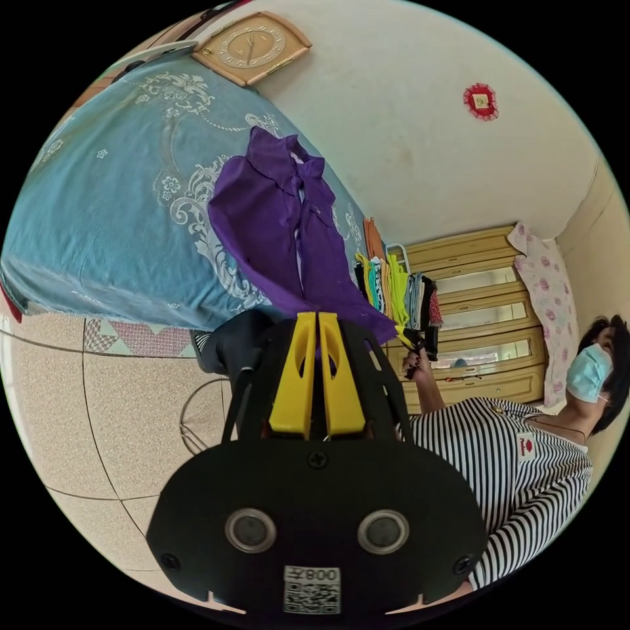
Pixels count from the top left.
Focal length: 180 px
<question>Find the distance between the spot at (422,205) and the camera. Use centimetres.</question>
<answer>About 151 centimetres.</answer>
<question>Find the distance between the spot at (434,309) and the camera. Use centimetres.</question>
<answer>About 164 centimetres.</answer>
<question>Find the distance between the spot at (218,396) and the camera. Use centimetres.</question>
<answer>About 98 centimetres.</answer>
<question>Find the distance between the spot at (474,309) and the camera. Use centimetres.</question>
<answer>About 176 centimetres.</answer>
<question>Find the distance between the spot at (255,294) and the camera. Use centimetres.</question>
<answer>About 46 centimetres.</answer>
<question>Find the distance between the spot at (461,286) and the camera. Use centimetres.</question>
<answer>About 185 centimetres.</answer>
